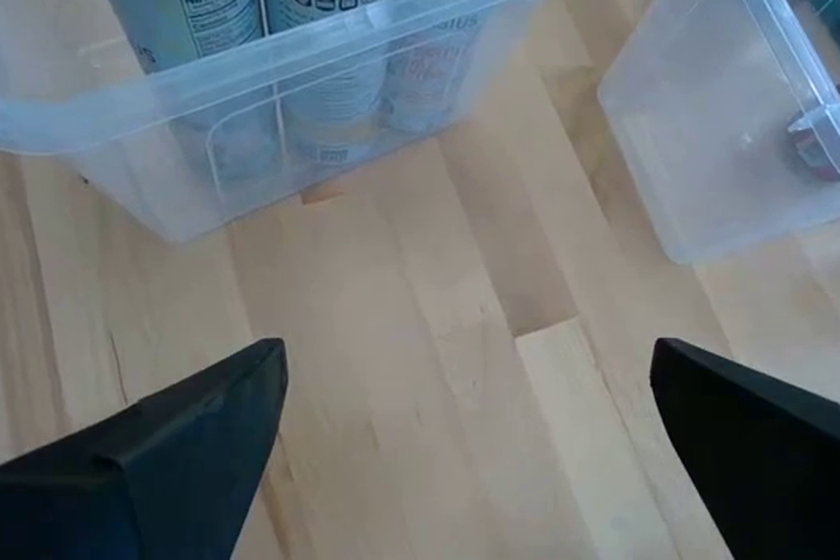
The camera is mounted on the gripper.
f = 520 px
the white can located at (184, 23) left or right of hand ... Left
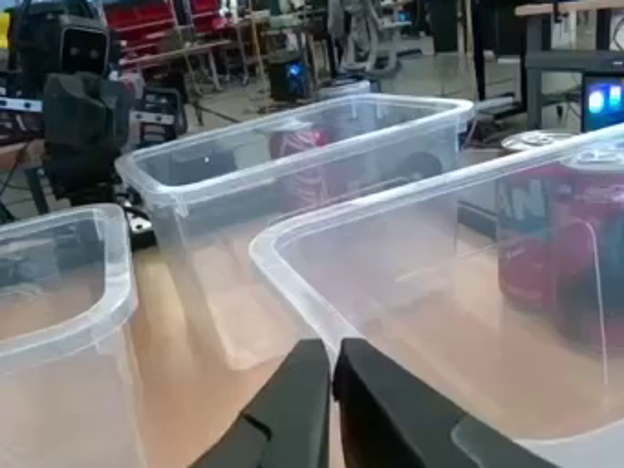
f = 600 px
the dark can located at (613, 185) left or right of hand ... Right
